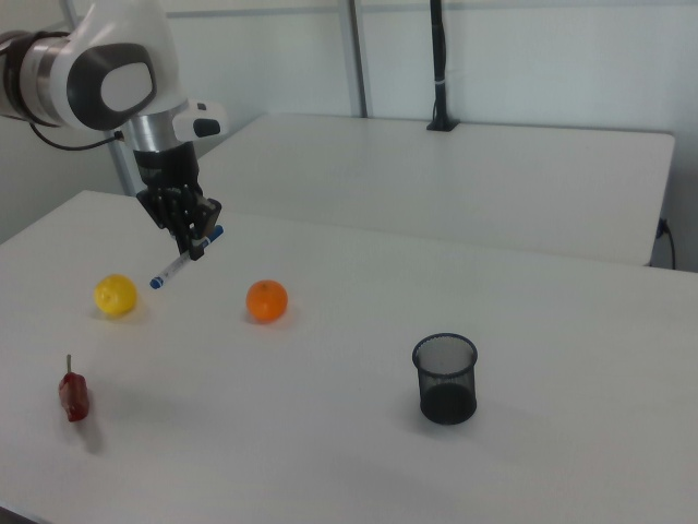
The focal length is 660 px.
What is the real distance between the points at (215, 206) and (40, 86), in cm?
25.7
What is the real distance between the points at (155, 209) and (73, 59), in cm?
28.0
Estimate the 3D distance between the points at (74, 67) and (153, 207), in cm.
27.5
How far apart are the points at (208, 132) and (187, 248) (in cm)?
19.6
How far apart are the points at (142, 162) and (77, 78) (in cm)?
17.1
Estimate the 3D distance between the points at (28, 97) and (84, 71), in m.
0.080
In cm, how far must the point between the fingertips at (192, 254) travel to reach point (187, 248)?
1.2
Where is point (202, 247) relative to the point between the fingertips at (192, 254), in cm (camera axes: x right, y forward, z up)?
1.8, -1.9, 1.1
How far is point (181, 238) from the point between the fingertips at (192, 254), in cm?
3.0
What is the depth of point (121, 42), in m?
0.713
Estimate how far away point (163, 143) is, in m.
0.805
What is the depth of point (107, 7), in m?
0.712
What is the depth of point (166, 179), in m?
0.838
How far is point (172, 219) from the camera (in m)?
0.910
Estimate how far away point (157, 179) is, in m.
0.838
